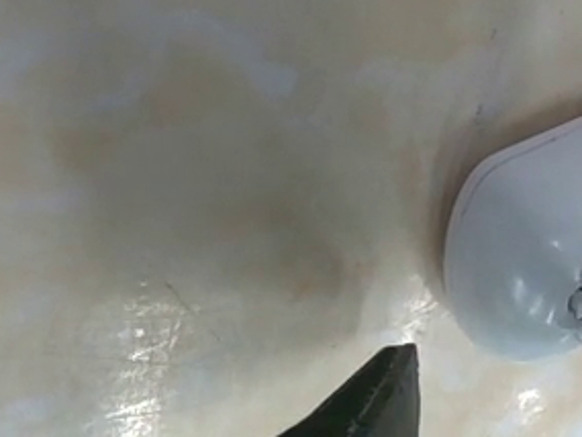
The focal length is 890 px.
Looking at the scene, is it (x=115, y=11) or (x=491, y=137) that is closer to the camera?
(x=115, y=11)

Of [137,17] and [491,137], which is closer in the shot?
[137,17]

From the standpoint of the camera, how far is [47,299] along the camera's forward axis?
12.7 centimetres

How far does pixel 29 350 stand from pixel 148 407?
0.023 metres

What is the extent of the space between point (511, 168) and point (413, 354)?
3.4 centimetres

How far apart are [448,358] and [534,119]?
0.054 m

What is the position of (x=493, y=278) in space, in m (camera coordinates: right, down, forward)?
(0.033, 0.010, 0.142)

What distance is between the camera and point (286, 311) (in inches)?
5.78

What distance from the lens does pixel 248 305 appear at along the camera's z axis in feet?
0.468

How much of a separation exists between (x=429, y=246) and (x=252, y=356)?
0.114 feet

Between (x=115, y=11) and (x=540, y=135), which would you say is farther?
(x=540, y=135)

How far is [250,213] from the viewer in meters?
0.132

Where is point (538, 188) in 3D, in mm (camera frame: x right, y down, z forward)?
(39, -5, 136)

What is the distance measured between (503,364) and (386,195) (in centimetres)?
6.1

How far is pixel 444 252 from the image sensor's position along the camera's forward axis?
0.493ft

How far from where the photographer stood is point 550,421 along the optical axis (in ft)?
0.674

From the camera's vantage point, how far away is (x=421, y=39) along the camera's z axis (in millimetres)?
127

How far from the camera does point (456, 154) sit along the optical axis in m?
0.142

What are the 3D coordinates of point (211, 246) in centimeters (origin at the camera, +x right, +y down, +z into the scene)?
(-1.1, 0.4, 13.3)

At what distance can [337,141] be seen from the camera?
0.131 meters
